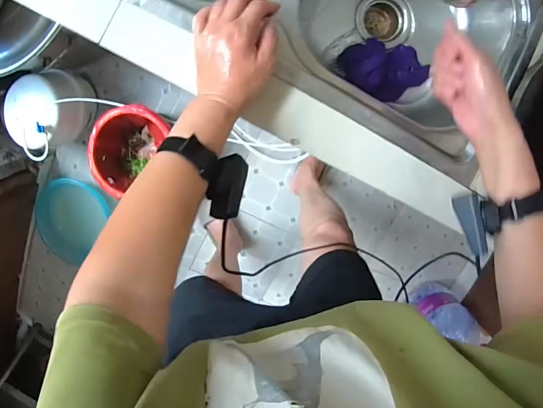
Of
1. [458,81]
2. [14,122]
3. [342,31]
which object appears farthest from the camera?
[14,122]

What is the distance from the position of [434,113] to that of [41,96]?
0.96 metres

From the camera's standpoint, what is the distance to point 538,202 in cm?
49.8

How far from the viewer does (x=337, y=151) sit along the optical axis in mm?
499

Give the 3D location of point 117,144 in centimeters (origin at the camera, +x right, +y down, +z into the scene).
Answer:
(-47.5, -17.1, 109.4)

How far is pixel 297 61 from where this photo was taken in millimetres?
458

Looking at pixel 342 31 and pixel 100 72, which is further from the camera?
pixel 100 72

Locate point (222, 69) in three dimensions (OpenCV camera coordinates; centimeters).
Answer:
(-5.6, -14.6, 39.8)

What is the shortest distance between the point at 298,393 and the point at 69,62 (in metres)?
1.20

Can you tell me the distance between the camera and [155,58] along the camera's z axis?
0.43 m

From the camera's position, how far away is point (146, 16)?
410mm

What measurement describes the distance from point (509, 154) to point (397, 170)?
196 mm

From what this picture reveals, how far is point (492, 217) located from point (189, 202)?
11.96 inches

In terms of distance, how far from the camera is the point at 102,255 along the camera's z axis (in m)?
0.30

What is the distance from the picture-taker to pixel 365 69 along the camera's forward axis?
22.48 inches

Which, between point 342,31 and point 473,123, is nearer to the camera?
point 473,123

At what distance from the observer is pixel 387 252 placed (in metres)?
1.42

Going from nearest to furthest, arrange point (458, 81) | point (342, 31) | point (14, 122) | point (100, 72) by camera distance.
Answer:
point (458, 81) < point (342, 31) < point (14, 122) < point (100, 72)

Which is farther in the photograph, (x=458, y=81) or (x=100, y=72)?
(x=100, y=72)

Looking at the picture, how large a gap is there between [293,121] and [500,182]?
269 millimetres

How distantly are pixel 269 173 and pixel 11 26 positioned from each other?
93.2 centimetres

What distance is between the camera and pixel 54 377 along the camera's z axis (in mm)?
208

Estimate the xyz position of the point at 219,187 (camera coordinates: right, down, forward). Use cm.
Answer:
(-5.3, -1.6, 39.1)
